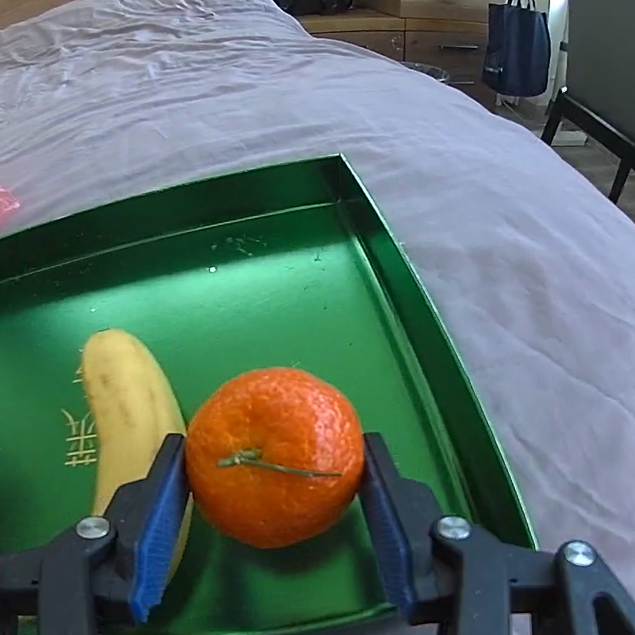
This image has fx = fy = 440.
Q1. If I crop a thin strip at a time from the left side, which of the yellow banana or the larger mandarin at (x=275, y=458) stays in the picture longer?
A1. the larger mandarin

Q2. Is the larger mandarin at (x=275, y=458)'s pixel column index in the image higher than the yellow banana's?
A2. yes

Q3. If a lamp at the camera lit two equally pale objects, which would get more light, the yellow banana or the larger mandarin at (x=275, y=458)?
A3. the larger mandarin

